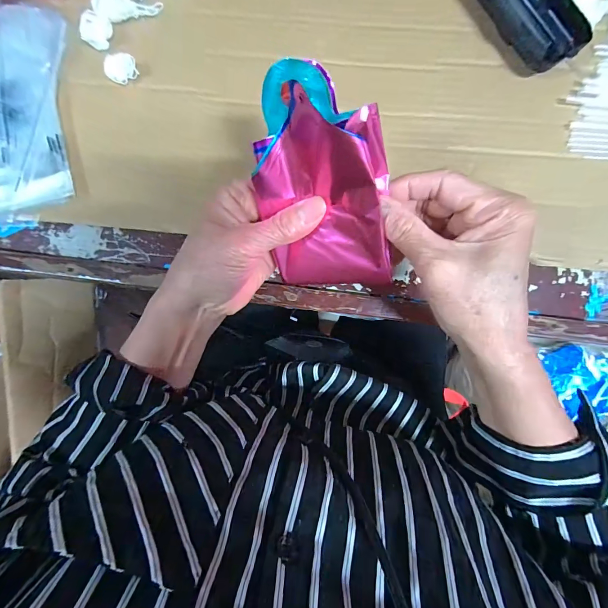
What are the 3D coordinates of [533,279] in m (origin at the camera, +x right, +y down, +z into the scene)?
(0.224, -0.023, 0.330)

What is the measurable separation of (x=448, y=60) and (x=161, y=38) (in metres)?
0.291

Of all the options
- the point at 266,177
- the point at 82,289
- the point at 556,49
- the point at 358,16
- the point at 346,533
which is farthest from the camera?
the point at 82,289

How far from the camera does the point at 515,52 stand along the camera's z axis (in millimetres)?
323

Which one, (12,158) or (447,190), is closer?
(447,190)

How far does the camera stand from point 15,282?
52.1cm

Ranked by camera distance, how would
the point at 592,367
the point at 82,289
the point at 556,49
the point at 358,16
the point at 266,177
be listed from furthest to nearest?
the point at 592,367 → the point at 82,289 → the point at 358,16 → the point at 556,49 → the point at 266,177

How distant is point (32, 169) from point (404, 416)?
17.62 inches

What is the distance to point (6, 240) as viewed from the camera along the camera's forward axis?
13.84 inches

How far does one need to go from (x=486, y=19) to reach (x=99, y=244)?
0.440 m

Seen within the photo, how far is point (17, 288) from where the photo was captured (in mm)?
526

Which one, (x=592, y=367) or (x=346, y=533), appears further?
(x=592, y=367)

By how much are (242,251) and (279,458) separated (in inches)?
5.50

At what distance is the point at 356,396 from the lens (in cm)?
34.0

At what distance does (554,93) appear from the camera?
0.321 metres

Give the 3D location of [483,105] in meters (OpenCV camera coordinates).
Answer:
(0.180, -0.199, 0.340)

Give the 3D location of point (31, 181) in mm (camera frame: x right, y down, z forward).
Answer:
(-270, -122, 336)

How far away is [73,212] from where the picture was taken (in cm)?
34.3

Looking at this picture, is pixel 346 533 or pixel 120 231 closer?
pixel 346 533

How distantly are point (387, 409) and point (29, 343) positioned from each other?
56.5 cm

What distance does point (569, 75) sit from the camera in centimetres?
31.8

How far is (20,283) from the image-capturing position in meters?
0.528

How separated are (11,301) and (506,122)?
69.9cm
